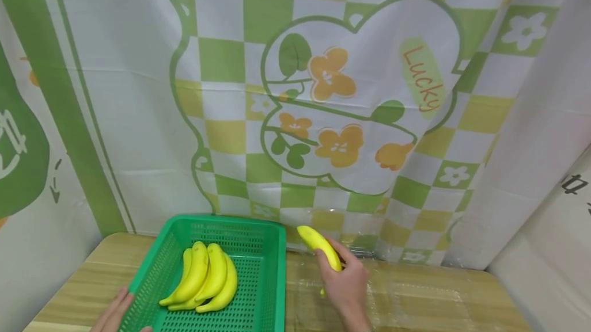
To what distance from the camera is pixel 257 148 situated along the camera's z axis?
54.2 centimetres

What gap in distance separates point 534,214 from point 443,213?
21.3cm

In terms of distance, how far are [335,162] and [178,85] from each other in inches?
12.18

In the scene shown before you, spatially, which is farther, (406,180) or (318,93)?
(406,180)

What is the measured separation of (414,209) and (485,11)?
1.403 feet

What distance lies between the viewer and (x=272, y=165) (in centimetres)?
57.0

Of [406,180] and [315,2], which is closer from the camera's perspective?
[315,2]

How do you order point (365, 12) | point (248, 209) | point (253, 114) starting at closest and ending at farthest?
point (365, 12), point (253, 114), point (248, 209)

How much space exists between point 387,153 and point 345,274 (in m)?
0.25

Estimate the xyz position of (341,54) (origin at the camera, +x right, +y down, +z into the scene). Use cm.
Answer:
(6.9, -18.4, 42.3)

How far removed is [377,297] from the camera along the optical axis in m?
0.62

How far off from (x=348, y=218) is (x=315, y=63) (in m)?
0.37

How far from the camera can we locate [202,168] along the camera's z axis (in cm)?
58.2

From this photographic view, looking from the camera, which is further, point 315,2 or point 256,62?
point 256,62

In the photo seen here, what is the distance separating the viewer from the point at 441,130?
1.758ft

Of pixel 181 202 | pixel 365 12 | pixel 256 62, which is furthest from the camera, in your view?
pixel 181 202

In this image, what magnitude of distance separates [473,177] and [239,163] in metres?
0.47

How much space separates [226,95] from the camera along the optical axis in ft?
1.64

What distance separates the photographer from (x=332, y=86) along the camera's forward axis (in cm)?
45.2

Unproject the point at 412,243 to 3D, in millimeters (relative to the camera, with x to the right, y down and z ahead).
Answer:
(285, 211, 682)

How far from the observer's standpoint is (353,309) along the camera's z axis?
0.43 metres

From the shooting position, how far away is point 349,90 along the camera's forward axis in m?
0.45

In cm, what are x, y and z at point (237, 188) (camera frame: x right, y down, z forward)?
(-12.4, 5.3, 60.3)
